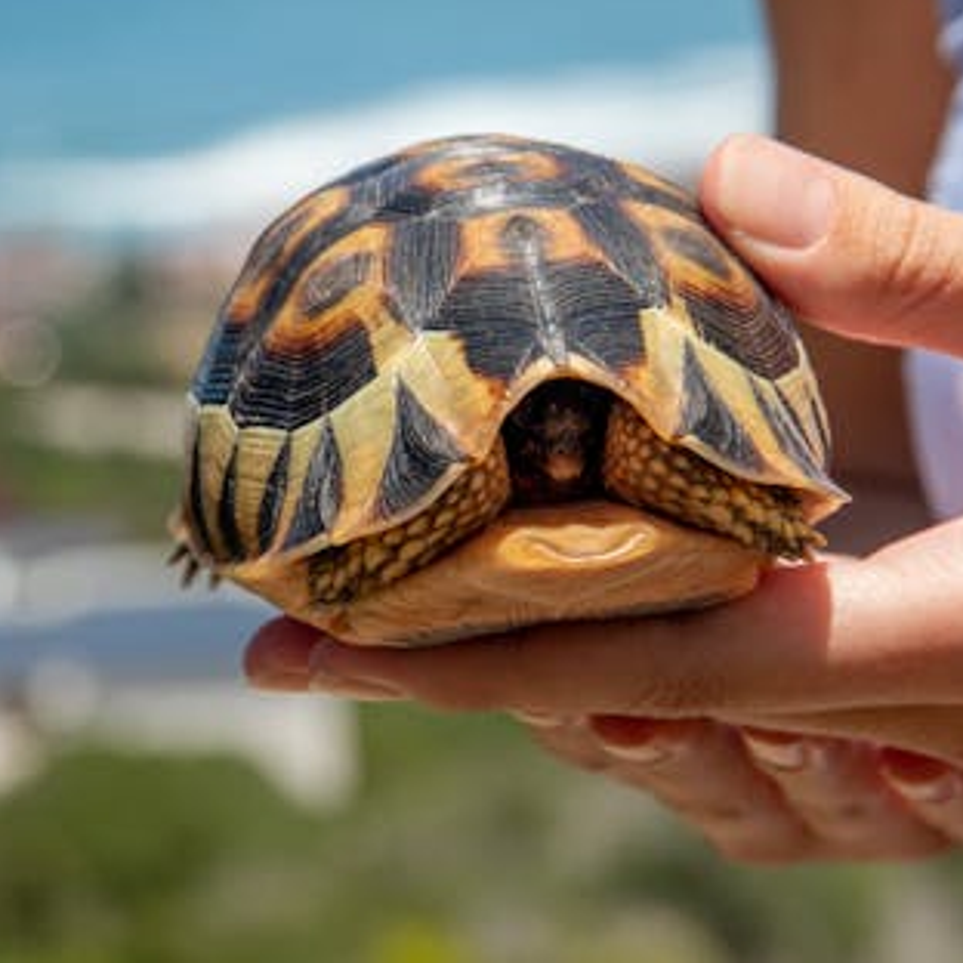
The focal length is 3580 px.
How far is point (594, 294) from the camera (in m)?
0.423
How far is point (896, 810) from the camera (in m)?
0.499
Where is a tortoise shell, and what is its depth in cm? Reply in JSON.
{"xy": [470, 334], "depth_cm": 42.1}
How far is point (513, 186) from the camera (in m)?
0.438
